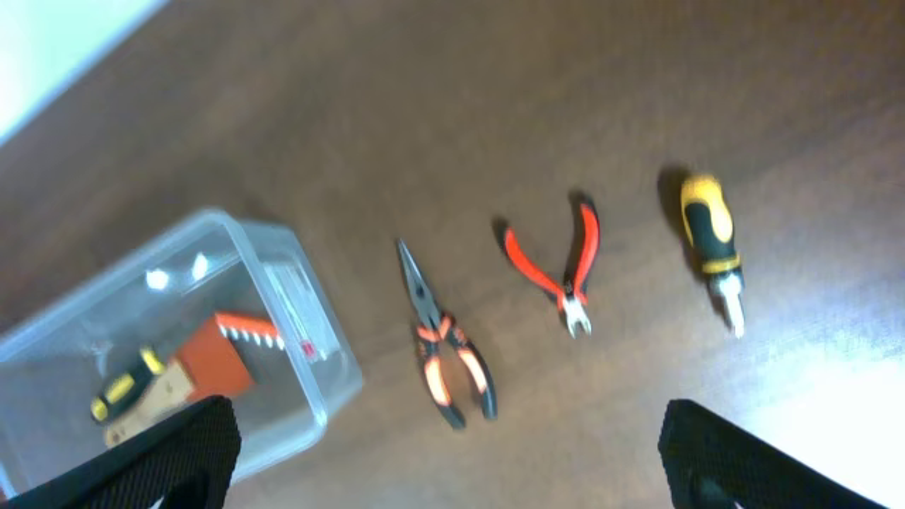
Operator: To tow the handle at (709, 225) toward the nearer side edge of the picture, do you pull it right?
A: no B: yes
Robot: B
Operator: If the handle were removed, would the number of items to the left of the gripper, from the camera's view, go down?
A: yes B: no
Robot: B
